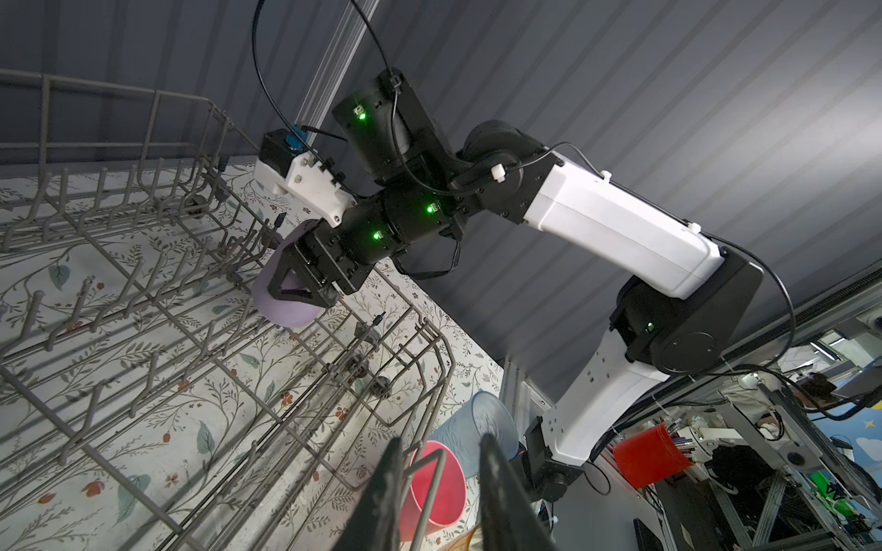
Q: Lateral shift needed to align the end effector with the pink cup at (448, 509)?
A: To be in line with the pink cup at (448, 509), the fingertips should slide 0.9 centimeters right.
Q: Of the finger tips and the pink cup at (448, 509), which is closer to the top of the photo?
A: The finger tips are closer to the top edge than the pink cup at (448, 509).
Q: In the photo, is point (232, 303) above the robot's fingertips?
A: Yes.
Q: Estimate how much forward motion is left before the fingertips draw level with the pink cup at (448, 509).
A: The forward offset of the pink cup at (448, 509) from the gripper's fingertips along the approach axis is 13.7 centimeters.
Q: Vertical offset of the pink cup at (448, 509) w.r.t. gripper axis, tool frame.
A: In the gripper's frame, the pink cup at (448, 509) sits relative to its pointing line, up or down, at 29.2 centimeters down.
